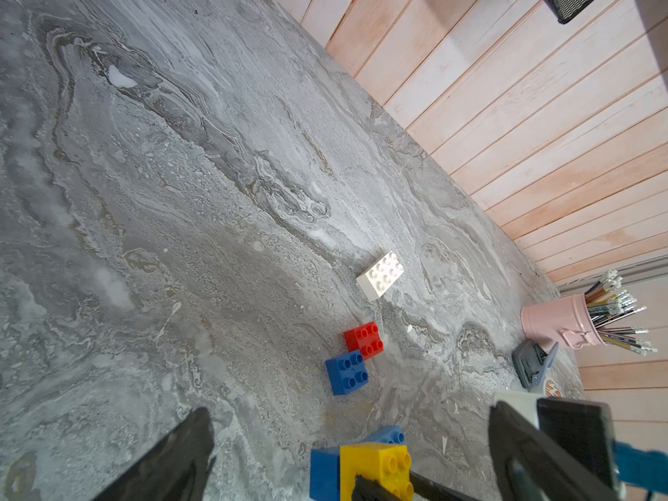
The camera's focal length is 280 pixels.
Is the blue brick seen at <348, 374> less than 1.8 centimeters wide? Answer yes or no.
No
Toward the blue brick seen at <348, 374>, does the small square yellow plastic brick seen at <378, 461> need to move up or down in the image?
up
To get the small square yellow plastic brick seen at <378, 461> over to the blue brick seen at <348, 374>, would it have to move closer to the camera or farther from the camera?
farther
